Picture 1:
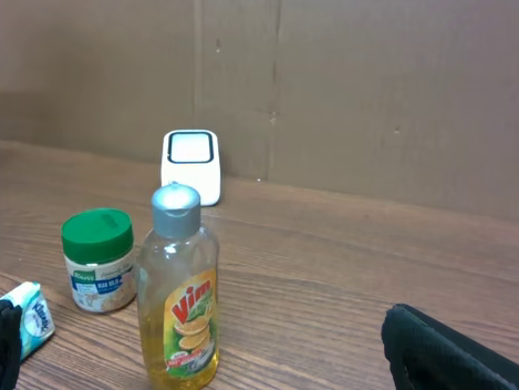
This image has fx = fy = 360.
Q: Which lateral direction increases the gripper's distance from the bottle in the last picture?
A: right
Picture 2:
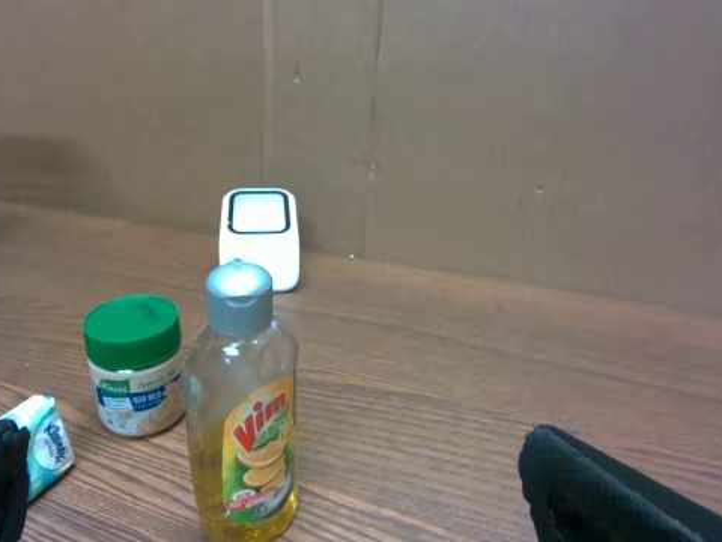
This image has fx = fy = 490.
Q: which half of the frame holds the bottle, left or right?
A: left
